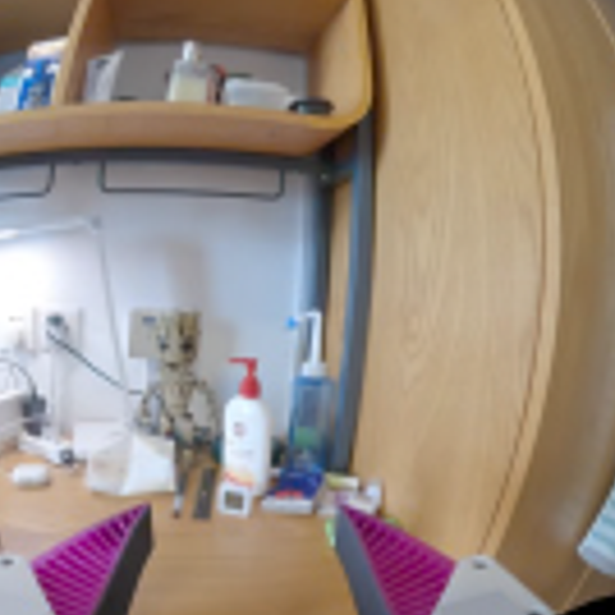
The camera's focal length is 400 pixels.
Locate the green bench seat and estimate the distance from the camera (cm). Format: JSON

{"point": null, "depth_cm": null}

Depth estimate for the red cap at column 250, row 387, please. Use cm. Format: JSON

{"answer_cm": 53.7}

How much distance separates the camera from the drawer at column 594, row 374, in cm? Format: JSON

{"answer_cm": null}

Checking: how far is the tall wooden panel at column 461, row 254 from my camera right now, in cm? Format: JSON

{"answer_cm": 40.6}

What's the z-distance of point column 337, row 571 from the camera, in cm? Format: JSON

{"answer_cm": 38.2}

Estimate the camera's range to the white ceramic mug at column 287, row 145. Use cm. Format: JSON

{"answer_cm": null}

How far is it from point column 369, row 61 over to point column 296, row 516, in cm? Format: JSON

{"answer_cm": 66.7}

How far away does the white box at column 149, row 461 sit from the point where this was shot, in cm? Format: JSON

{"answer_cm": 49.9}

